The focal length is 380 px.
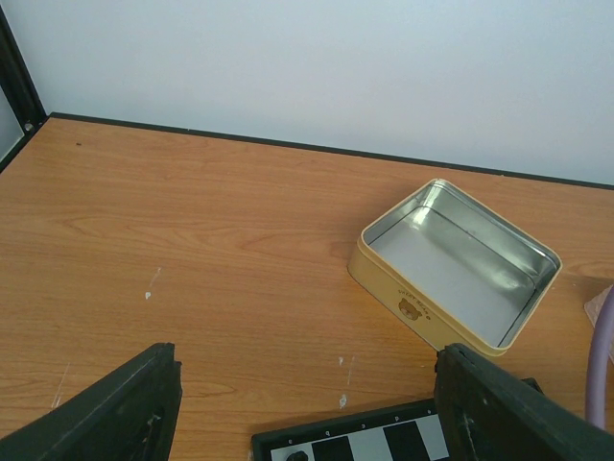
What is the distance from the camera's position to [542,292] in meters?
0.400

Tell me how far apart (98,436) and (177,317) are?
1.085 ft

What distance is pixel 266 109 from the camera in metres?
0.582

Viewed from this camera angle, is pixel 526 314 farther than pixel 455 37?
No

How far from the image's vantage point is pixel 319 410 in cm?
33.4

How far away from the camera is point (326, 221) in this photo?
49.5cm

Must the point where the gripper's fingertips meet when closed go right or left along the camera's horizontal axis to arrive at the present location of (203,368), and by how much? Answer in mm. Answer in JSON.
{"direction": "left", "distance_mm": 93}

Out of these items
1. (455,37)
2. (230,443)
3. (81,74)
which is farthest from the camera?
(81,74)

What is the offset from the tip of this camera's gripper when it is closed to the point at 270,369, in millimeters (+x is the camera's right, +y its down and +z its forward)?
(-33, 94, 257)

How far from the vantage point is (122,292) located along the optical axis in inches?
15.04

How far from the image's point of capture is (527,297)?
456 millimetres

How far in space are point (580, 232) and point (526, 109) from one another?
0.675 feet

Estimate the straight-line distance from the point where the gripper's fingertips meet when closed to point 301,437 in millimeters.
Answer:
245

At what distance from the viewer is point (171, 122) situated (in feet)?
1.977

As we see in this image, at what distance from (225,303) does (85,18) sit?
42.1cm

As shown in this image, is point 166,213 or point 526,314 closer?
point 526,314

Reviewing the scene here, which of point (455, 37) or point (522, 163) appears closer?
point (455, 37)

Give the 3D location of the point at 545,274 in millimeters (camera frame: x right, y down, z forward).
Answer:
(291, 51, 448)

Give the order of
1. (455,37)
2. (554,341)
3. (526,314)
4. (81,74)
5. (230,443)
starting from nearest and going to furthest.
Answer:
(230,443), (526,314), (554,341), (455,37), (81,74)

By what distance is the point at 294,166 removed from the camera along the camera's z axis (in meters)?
0.560

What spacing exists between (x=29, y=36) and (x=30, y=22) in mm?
22

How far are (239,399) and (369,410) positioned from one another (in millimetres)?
119

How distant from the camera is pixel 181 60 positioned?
0.526 m

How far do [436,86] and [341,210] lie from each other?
23.8cm

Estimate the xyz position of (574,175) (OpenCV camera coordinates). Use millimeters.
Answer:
(491, -102, 674)

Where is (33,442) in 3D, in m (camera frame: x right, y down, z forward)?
(-0.038, 0.030, 0.052)

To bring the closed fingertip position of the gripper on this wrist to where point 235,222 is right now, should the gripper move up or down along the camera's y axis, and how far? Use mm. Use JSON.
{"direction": "up", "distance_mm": 46}
